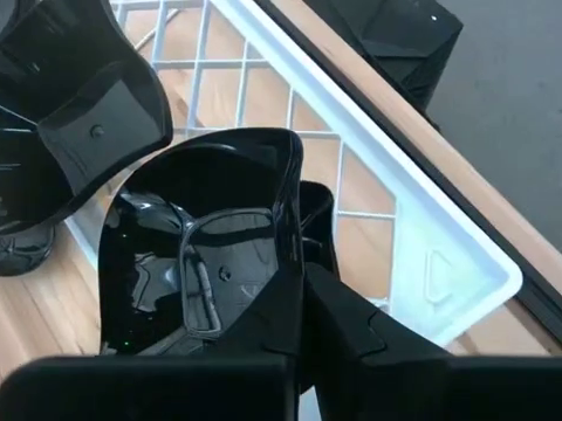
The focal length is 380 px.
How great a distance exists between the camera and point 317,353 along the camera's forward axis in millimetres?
85

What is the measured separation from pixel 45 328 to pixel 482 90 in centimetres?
119.1

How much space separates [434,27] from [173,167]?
26.83 inches

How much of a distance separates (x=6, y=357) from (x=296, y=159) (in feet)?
1.23

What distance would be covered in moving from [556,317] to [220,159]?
0.847 ft

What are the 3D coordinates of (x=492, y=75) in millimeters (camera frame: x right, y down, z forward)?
(603, -387, 1107)

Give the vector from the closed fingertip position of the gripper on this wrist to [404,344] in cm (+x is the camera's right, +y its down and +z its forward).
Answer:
(1.4, 0.3, -4.7)

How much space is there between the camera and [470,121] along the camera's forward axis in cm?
109.8

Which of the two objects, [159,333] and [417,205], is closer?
[159,333]

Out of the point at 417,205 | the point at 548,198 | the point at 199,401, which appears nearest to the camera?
the point at 199,401

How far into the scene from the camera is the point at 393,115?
30.8 cm

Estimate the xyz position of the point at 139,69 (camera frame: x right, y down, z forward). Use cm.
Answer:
(-5.9, -5.9, 15.7)

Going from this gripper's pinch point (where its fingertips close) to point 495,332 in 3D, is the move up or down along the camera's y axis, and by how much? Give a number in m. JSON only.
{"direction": "down", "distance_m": 0.069}

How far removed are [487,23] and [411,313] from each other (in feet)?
4.16

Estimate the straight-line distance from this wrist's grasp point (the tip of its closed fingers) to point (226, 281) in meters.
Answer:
0.03

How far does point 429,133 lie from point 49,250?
349 millimetres

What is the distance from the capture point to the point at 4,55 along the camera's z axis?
6.40 inches

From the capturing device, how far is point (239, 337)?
63 mm

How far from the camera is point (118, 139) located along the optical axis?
0.17 metres

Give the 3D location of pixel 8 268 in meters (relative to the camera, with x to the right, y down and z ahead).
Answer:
(-0.247, 0.053, 0.332)

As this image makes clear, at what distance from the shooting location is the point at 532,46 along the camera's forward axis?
3.619 feet

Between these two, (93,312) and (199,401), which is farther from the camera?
(93,312)

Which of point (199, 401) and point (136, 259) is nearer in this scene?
point (199, 401)

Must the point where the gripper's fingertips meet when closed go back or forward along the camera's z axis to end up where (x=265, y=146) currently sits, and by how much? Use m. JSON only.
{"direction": "forward", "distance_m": 0.023}

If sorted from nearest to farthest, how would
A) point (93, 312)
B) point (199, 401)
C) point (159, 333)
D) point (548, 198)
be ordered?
point (199, 401)
point (159, 333)
point (93, 312)
point (548, 198)

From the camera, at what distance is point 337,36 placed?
1.089 feet

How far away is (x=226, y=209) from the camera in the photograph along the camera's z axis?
134mm
